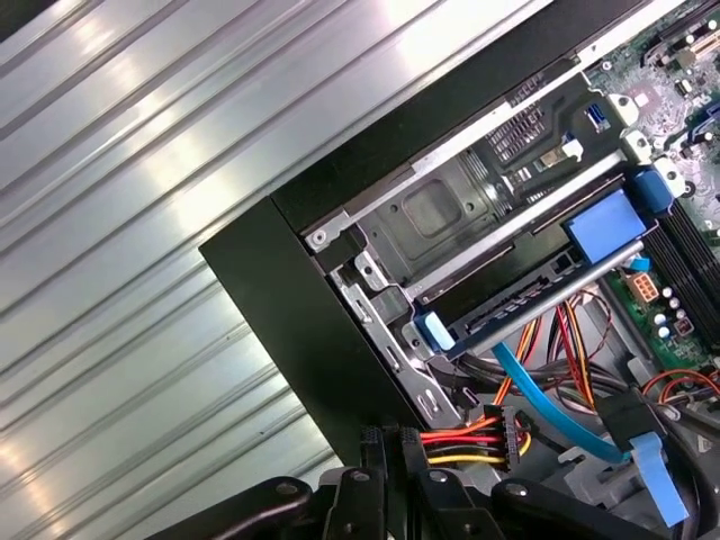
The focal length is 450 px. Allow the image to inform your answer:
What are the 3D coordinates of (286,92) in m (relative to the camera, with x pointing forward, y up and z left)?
(0.345, 0.142, 0.057)

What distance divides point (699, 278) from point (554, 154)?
0.169 m

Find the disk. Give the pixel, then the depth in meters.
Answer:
[529, 303], 0.195 meters

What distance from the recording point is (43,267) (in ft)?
1.175

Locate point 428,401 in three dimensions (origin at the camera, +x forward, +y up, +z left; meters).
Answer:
(0.177, -0.050, -0.027)

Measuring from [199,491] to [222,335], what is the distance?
0.129 metres

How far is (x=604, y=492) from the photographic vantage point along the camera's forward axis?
28.5cm

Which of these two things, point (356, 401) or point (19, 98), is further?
point (19, 98)

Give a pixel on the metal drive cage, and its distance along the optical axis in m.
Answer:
[450, 208], 0.337 m

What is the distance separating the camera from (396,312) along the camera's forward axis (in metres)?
0.193

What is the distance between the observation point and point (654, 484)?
138 millimetres

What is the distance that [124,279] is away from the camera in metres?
0.357

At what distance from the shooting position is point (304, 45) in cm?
34.2

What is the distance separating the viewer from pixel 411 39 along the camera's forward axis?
0.339m

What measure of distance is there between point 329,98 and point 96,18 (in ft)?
0.637

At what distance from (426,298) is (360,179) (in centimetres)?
5.9

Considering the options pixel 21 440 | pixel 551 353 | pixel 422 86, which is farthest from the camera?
pixel 21 440

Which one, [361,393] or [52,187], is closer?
[361,393]

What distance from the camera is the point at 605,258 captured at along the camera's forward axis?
192 mm

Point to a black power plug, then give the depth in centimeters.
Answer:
(513, 433), 16.5 centimeters
